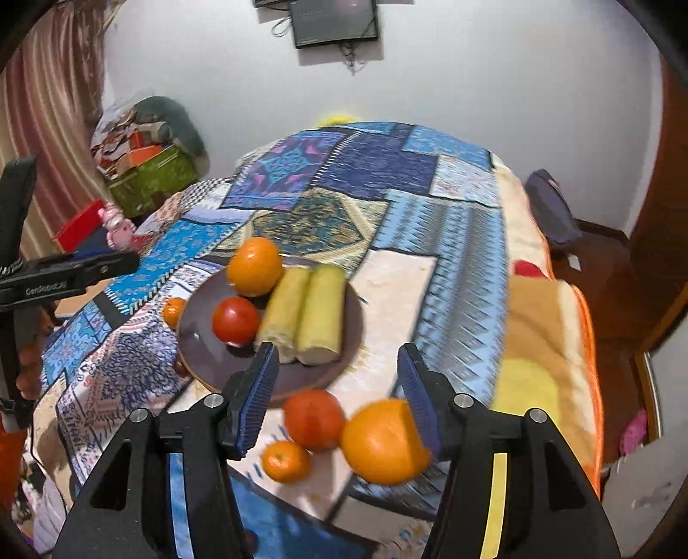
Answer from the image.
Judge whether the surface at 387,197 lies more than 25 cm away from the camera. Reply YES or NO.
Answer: YES
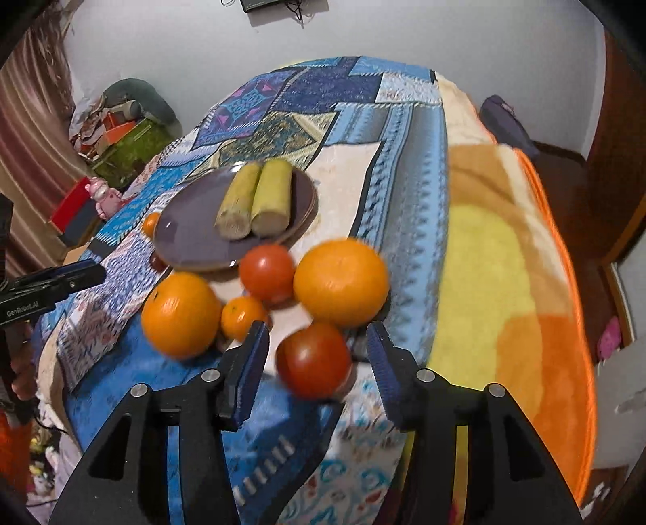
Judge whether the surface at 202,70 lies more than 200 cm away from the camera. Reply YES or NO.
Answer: NO
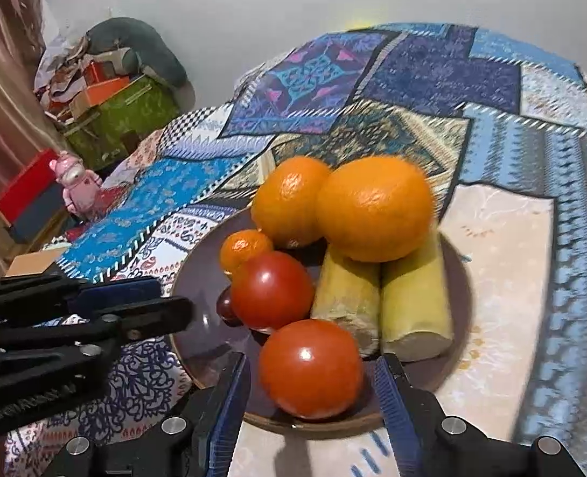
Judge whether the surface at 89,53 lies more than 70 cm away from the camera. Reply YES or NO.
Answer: YES
